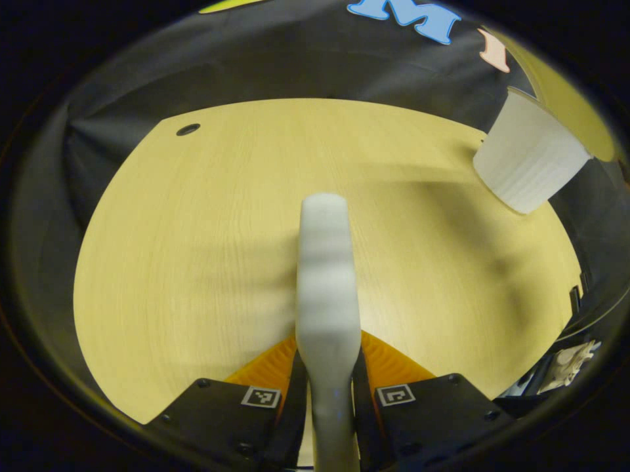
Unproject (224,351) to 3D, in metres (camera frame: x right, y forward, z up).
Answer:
(-0.093, 0.165, -0.130)

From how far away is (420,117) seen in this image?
48.0 cm

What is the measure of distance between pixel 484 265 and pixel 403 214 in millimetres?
158

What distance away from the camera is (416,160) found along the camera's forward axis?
341 mm

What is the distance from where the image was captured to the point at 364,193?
0.28 m

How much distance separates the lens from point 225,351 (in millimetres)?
165

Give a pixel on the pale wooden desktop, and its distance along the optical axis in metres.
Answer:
(188, 261), 0.214 metres

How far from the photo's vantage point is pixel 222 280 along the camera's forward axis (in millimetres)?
208

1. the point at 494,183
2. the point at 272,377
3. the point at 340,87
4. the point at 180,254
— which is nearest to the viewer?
the point at 272,377

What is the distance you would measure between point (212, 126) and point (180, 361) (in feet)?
1.64

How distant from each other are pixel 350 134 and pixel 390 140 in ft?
0.28

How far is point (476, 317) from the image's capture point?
0.19 meters

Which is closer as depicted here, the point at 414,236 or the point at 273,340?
the point at 273,340

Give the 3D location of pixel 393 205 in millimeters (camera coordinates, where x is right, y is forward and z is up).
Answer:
(110, 275, 49)

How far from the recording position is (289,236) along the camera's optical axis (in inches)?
9.38

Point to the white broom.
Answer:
[327, 275]

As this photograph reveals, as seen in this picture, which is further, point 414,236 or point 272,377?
point 414,236

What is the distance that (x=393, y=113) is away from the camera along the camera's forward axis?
1.513 feet

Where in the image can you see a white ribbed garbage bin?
(527, 160)

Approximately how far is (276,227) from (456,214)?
0.905 feet
